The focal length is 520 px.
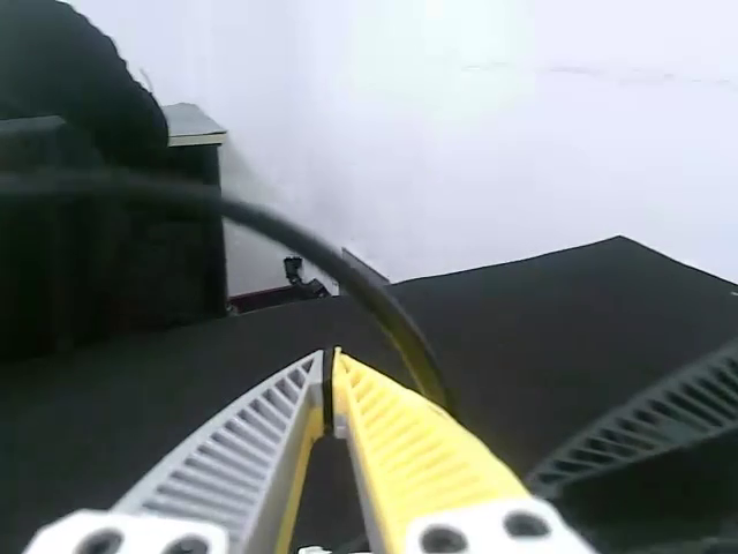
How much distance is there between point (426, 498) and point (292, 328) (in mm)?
422

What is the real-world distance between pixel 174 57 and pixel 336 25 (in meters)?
0.487

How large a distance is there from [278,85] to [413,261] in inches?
27.20

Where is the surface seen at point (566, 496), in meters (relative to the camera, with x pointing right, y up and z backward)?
(0.048, -0.052, -0.121)

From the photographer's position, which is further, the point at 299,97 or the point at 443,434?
the point at 299,97

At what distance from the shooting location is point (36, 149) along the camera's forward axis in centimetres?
48.6

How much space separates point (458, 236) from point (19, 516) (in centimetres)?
84.2

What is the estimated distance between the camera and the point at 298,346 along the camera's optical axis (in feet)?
1.548

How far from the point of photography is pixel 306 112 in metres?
1.481

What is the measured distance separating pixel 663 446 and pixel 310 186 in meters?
1.463

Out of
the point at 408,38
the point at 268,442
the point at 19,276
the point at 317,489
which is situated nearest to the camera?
the point at 268,442

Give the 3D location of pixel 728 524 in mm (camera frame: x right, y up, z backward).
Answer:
(74, -51, -104)

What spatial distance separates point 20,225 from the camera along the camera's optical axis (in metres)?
0.469

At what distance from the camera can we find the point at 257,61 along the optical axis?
57.58 inches

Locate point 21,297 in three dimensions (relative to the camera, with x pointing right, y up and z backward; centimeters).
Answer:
(-31.0, -2.4, -48.7)

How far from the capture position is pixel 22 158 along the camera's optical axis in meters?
0.479

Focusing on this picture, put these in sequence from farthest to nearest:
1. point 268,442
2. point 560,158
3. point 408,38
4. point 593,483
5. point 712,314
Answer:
point 408,38, point 560,158, point 712,314, point 593,483, point 268,442

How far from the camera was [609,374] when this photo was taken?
1.482 ft

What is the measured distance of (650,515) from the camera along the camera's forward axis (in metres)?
0.112

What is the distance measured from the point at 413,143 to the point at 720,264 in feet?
2.019

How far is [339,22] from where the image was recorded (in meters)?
1.253

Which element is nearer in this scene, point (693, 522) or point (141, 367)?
point (693, 522)

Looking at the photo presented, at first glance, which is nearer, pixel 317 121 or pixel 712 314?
pixel 712 314
